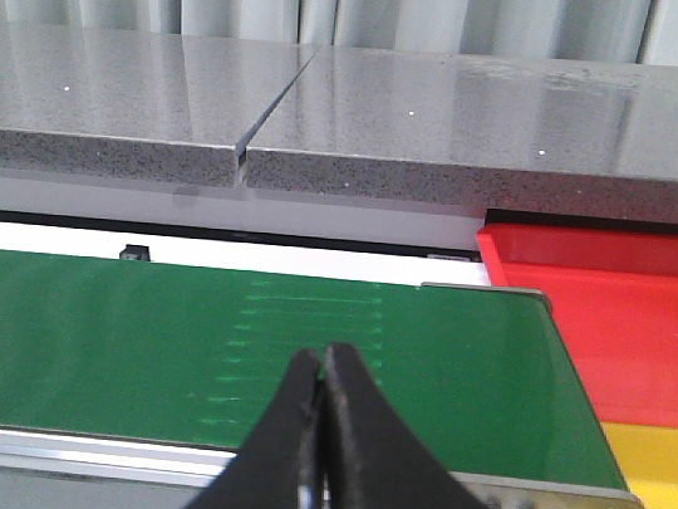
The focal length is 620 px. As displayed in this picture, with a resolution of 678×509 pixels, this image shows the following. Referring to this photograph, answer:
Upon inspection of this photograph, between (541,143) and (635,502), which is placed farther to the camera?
(541,143)

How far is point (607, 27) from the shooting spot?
106.4cm

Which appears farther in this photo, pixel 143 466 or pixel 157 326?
pixel 157 326

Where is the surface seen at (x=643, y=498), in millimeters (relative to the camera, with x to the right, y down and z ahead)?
(162, 129, 343)

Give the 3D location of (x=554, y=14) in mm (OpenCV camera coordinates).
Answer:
(364, -407, 1052)

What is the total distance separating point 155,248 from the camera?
1.835ft

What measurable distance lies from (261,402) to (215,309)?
0.269 ft

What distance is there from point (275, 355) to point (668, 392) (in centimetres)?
27.1

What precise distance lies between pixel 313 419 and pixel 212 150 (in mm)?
467

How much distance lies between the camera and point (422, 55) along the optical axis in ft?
3.390

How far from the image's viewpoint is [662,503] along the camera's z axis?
0.340 meters

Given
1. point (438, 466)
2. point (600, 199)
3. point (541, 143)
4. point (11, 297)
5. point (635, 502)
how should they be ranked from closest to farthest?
point (438, 466) < point (635, 502) < point (11, 297) < point (600, 199) < point (541, 143)

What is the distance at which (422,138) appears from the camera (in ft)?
1.924

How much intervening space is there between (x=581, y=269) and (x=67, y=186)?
0.477 meters

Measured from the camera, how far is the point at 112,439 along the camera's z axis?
263 mm

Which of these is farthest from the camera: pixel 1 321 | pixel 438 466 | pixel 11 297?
pixel 11 297

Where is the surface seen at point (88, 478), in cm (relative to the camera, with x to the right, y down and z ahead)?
(-10.8, 9.6, 27.0)

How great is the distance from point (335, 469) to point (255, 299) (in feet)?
0.907

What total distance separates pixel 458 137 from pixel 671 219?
194 millimetres

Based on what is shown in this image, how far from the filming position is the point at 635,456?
351 mm

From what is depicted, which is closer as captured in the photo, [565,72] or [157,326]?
[157,326]

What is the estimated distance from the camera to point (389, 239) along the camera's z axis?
579mm

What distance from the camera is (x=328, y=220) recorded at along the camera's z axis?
1.875 ft
